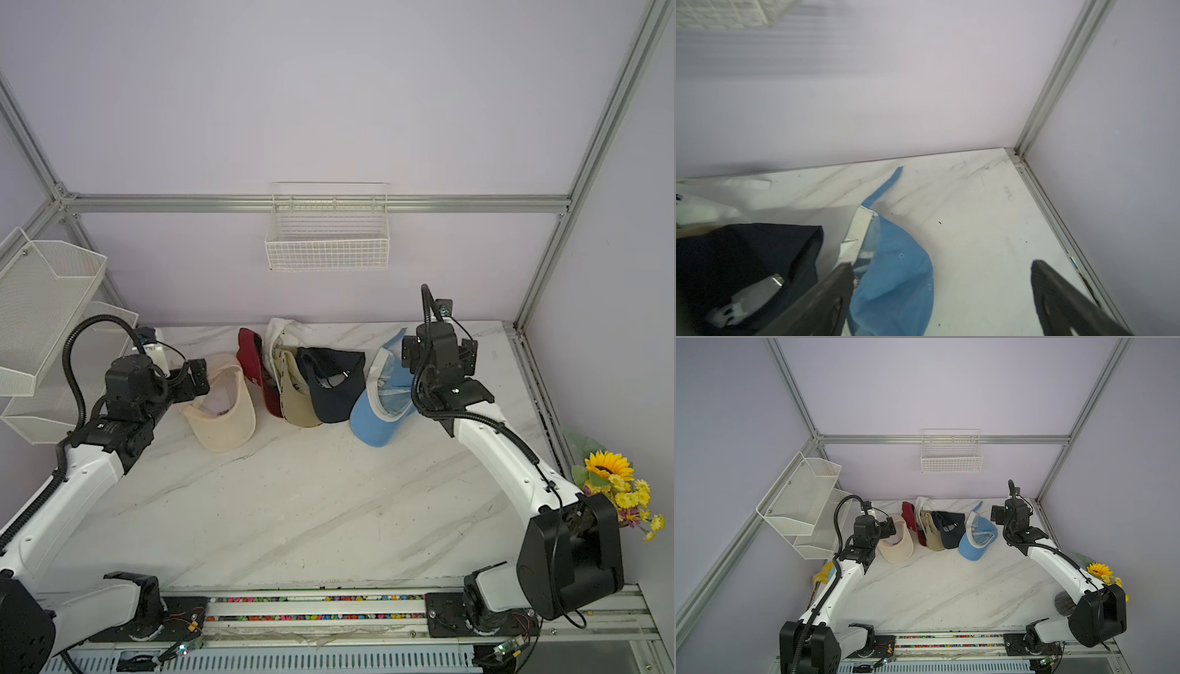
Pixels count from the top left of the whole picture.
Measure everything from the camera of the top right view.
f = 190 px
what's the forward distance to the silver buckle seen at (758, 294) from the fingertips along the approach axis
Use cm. 9.8
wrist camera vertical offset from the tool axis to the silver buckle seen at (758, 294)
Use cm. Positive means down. 18.8
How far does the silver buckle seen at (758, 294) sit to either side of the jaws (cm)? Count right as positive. -26.1
